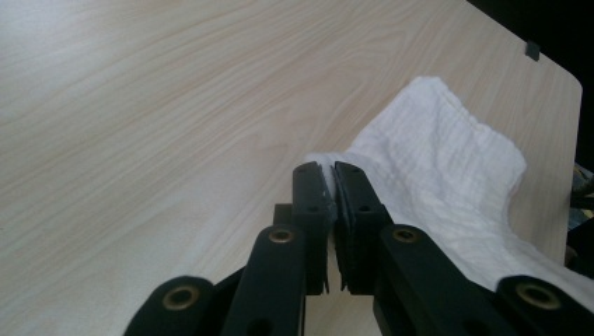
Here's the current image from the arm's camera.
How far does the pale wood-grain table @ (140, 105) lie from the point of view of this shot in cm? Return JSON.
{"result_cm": 20.8}
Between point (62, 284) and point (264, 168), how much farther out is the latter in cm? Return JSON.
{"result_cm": 6.5}
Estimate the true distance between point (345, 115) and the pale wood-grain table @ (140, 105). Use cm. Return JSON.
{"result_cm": 15.8}
